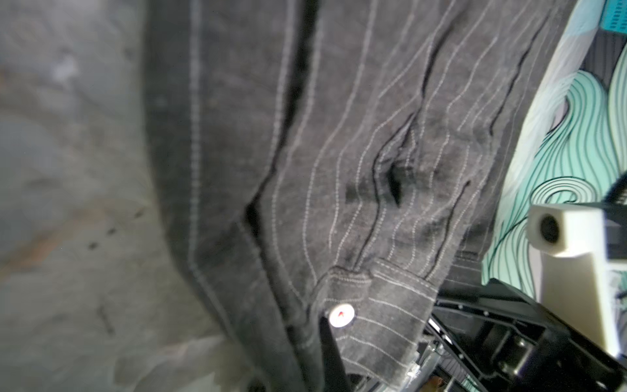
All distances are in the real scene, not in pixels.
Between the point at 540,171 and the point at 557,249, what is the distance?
0.597 metres

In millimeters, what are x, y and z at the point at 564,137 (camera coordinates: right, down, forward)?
(624, -146, 536)

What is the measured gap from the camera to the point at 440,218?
0.120 metres

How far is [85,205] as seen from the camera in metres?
0.046

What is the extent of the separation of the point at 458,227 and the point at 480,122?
0.177 ft

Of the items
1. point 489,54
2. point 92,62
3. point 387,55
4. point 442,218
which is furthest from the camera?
point 442,218

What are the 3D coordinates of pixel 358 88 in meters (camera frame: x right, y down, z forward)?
(0.014, -0.031, 0.064)

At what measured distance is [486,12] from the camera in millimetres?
84

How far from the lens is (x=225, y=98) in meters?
0.047

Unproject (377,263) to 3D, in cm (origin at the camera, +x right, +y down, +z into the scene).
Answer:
(3.5, 3.0, 11.3)

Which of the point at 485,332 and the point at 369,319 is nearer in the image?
the point at 369,319

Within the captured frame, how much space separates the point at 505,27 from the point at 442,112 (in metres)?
0.043

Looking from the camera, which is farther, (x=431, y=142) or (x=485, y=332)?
(x=485, y=332)

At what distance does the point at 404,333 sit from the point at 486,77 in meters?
0.134

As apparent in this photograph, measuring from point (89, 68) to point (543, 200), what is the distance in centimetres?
80.5

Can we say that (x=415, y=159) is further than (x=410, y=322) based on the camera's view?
No

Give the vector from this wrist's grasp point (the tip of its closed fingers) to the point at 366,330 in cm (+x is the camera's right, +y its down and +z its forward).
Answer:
(3.4, 1.9, 3.3)

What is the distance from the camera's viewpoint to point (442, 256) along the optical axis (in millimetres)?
127

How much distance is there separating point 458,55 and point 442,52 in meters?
0.011

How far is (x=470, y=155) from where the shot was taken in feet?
0.361

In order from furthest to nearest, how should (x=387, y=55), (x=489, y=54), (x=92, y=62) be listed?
(x=489, y=54) → (x=387, y=55) → (x=92, y=62)

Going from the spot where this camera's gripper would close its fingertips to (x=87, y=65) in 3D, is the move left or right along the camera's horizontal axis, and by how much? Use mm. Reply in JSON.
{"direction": "left", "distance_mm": 39}

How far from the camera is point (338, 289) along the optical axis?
0.105m

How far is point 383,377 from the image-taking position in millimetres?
133

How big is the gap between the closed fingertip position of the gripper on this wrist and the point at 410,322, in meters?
0.073

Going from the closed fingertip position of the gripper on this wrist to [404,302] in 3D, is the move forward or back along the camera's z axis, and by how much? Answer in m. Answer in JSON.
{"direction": "forward", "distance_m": 0.031}

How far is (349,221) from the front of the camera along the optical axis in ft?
0.308
